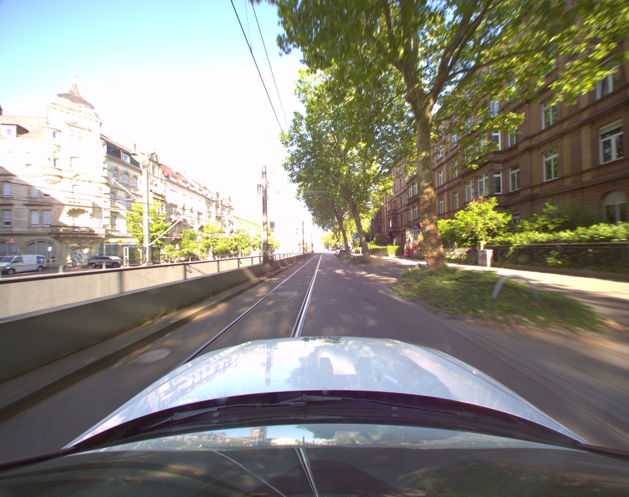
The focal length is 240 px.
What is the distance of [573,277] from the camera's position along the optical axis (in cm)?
870

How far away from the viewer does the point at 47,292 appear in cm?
981

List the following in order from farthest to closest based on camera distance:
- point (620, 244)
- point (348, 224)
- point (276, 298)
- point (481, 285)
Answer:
point (348, 224) → point (620, 244) → point (276, 298) → point (481, 285)

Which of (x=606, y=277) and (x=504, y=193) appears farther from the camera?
(x=504, y=193)

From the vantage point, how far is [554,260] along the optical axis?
10117mm

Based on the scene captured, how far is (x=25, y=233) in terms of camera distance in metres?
28.4

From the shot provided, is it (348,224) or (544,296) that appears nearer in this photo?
(544,296)

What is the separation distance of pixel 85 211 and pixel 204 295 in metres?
36.6

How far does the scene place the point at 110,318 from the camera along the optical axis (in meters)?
3.90

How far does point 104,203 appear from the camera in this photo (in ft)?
104

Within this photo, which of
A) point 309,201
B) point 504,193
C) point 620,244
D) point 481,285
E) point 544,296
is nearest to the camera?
point 544,296

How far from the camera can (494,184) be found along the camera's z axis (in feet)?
66.8

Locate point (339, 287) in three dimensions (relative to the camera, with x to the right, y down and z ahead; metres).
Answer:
(0.80, 1.58, 9.24)

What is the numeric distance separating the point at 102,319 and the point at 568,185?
23529 mm

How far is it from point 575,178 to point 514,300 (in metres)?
16.7

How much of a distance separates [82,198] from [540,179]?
4908cm

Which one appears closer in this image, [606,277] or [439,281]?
[439,281]

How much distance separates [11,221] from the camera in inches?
1120

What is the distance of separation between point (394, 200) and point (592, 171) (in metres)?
37.9

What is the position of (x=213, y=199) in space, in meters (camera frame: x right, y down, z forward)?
(-29.30, -13.06, 65.25)

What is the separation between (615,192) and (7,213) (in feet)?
184

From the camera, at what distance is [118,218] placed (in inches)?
1386

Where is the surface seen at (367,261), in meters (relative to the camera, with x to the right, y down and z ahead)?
(4.49, 1.30, 21.97)
